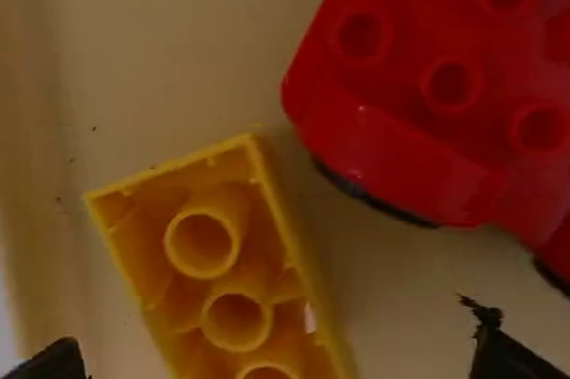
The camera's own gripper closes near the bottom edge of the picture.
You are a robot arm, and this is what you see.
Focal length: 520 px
Need depth of the yellow brick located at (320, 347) from the camera. Round it.
about 10 centimetres
